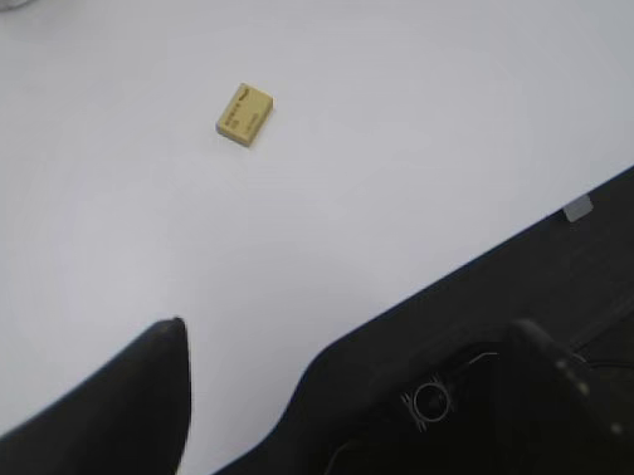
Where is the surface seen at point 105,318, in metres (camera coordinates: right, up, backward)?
(-0.103, -0.039, -0.308)

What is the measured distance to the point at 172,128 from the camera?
1.100ft

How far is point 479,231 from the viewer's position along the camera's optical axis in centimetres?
32.7

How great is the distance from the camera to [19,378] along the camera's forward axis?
0.299 meters

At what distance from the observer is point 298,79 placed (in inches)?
13.62

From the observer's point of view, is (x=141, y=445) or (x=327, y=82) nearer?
(x=141, y=445)

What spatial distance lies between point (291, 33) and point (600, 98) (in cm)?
18.5

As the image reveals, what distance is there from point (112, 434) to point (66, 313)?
240 millimetres

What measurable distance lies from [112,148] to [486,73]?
0.214 meters

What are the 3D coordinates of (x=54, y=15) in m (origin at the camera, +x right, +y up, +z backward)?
(-0.149, 0.126, -0.351)

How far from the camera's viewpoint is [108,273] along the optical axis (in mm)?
313

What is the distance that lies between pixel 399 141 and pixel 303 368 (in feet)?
0.434

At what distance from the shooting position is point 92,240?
0.318m

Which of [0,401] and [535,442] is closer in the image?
[535,442]

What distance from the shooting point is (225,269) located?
12.43 inches

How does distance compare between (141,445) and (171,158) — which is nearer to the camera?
(141,445)

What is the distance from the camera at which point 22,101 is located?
337mm

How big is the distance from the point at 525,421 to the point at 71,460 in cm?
7.0

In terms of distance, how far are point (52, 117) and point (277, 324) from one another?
0.165 meters

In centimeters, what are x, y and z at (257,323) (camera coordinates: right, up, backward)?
(-2.9, -4.2, -30.9)

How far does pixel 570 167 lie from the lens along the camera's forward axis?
342mm
